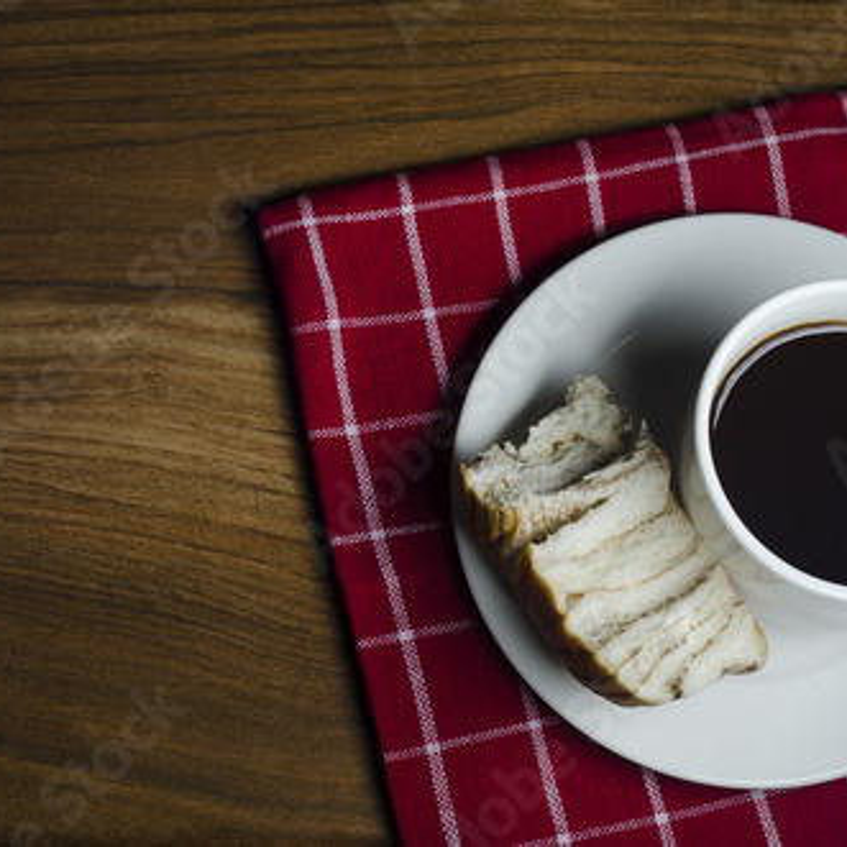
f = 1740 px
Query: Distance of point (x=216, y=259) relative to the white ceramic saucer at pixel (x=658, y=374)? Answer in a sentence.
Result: As the crow flies, the white ceramic saucer at pixel (x=658, y=374) to point (x=216, y=259) is 13.5 centimeters.
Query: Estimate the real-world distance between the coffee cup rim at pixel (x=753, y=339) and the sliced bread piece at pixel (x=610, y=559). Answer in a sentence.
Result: The actual distance between the coffee cup rim at pixel (x=753, y=339) and the sliced bread piece at pixel (x=610, y=559) is close to 6.7 centimeters.
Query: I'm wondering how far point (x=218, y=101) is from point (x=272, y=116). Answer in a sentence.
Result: The Euclidean distance from point (x=272, y=116) to point (x=218, y=101) measures 1.7 centimeters.
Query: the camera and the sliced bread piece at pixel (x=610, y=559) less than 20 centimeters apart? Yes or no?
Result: no
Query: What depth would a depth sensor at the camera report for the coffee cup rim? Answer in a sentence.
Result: The distance from the camera to the coffee cup rim is 43.7 centimeters.
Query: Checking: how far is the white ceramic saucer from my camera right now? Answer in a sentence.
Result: The camera sees the white ceramic saucer at a depth of 47.4 centimeters.
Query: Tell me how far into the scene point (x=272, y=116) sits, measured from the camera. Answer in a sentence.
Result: Relative to the camera, point (x=272, y=116) sits at a depth of 51.5 centimeters.
